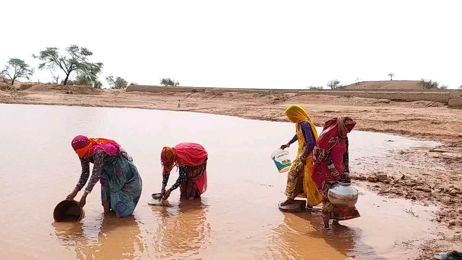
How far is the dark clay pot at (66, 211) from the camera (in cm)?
441.8
